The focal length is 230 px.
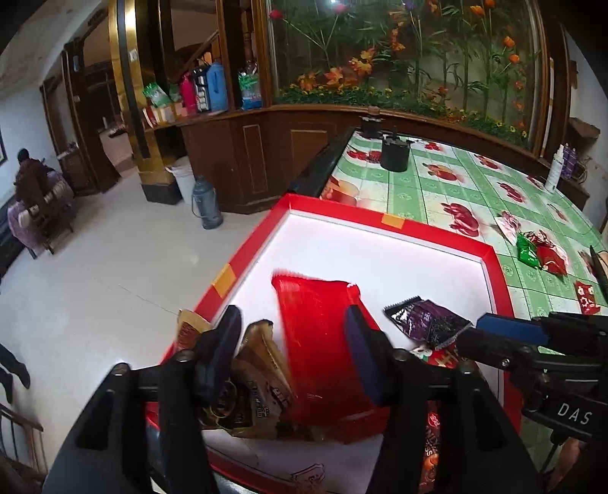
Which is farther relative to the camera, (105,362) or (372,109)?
(105,362)

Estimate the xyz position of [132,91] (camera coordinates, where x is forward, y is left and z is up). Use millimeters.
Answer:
(1255, 1318, 1297)

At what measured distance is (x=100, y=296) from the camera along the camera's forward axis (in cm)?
115.6

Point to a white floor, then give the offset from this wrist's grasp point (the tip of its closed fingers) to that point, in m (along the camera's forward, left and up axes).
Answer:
[380,258], offset (0.097, -0.090, 0.025)

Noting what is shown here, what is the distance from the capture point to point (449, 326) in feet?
0.44

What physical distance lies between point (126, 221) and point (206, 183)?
1.09m

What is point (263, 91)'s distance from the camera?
1181 mm

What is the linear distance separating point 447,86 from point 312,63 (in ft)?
2.63

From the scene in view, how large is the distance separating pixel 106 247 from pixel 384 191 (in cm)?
209.9

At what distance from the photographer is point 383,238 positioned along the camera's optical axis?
0.25 metres

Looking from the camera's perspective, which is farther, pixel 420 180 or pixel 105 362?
pixel 105 362

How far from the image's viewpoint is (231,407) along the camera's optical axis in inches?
3.88

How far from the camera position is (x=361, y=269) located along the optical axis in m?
0.22

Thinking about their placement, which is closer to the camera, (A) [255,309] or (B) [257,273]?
(A) [255,309]

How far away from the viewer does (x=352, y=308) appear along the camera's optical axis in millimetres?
109

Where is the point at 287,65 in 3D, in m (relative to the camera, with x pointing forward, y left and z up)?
(1.099, 0.028, 1.111)

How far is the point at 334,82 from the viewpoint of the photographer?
107.3 centimetres

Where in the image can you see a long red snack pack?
[323, 342]

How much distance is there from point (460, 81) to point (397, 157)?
118.5cm
